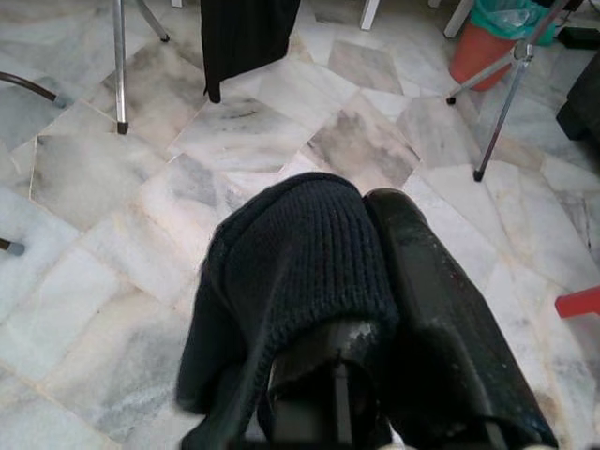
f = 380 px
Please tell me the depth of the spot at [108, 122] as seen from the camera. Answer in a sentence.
The distance between the lens and the spot at [108, 122] is 103 cm.

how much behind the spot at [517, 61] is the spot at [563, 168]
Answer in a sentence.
The spot at [563, 168] sits deeper in the scene than the spot at [517, 61], by 24 cm.

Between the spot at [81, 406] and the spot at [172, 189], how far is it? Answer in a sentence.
The straight-line distance between the spot at [172, 189] and the spot at [81, 406] is 49 cm.

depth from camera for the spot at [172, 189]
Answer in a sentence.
Along the camera's viewing axis, the spot at [172, 189] is 95 cm out.

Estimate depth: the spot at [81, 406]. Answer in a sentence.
From the viewpoint of this photo, the spot at [81, 406] is 69 cm away.

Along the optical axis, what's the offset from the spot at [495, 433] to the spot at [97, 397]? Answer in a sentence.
Relative to the spot at [495, 433], the spot at [97, 397] is further back by 64 cm.

